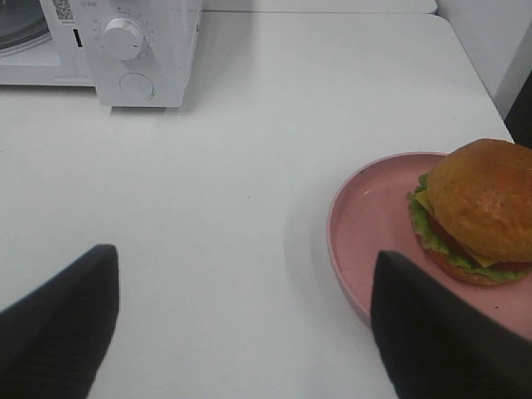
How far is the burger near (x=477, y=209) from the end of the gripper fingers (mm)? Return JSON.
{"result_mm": 265}
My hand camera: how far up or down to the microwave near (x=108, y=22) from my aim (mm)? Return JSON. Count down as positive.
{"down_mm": -37}
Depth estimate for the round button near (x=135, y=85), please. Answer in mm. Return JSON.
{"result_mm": 482}
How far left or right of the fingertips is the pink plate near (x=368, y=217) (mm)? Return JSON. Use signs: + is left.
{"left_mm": -111}
